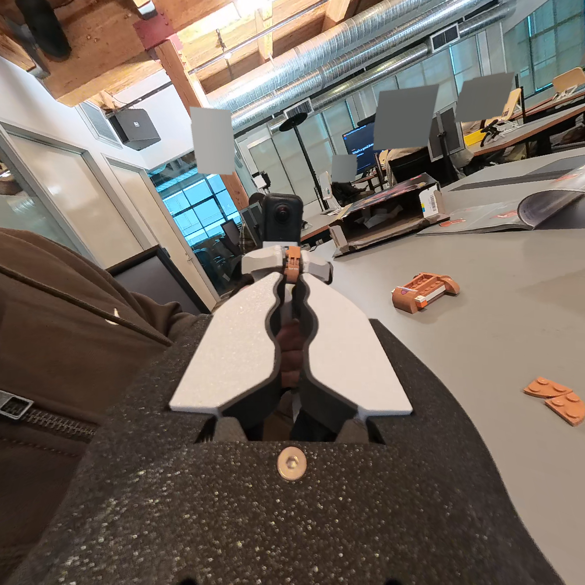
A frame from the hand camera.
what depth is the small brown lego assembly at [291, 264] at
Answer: 140 millimeters from the camera.
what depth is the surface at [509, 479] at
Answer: 126 millimeters from the camera.
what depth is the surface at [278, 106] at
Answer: 4731 millimeters from the camera.
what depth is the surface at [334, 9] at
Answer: 3767 millimeters from the camera.
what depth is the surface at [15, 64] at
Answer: 2261 millimeters from the camera.
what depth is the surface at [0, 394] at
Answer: 125 millimeters from the camera.
